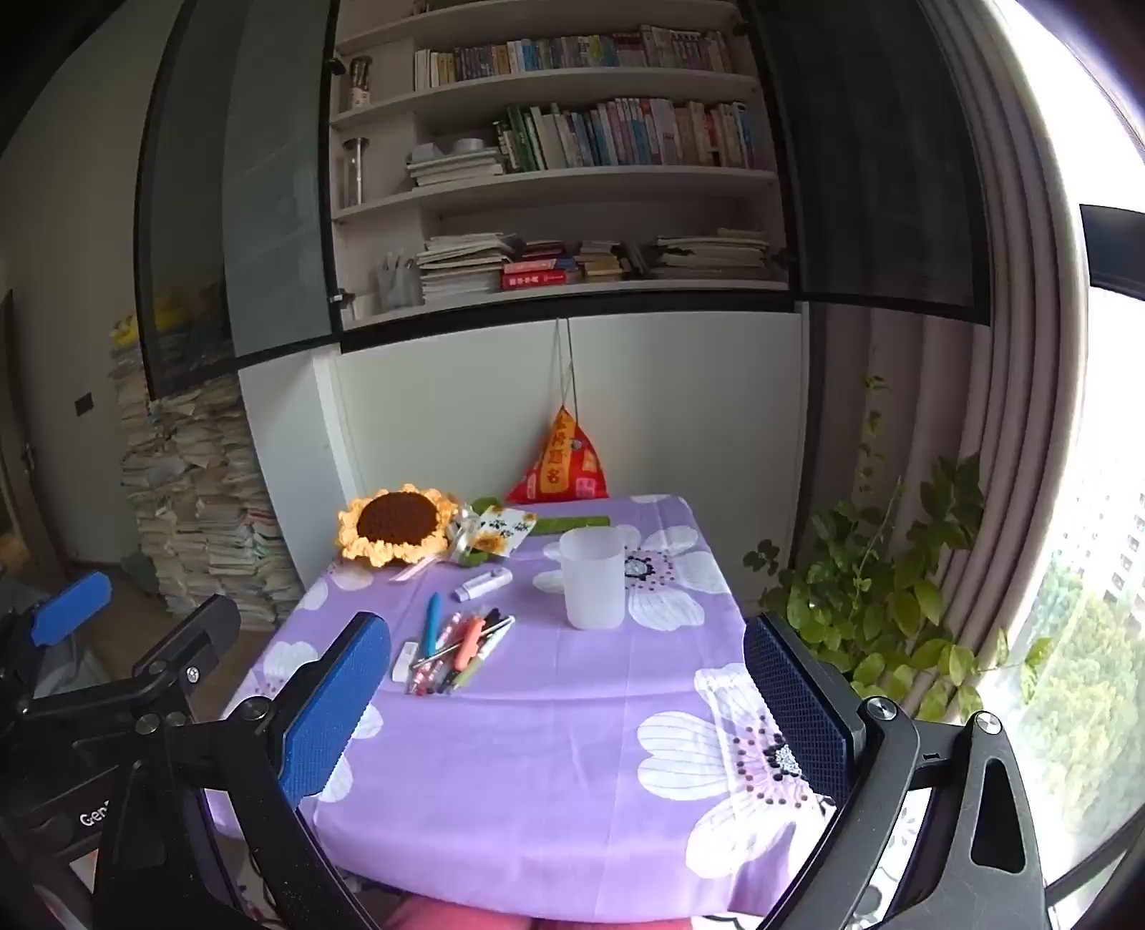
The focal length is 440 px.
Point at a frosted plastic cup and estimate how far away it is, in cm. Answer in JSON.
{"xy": [590, 589], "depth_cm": 44.9}
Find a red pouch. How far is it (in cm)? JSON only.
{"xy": [566, 473], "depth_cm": 80.7}
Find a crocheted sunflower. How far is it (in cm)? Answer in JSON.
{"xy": [403, 524], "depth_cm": 61.0}
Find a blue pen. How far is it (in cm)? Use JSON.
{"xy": [435, 599], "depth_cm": 52.9}
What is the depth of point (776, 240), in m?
0.82
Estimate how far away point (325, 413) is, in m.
0.84
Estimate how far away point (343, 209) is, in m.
0.74
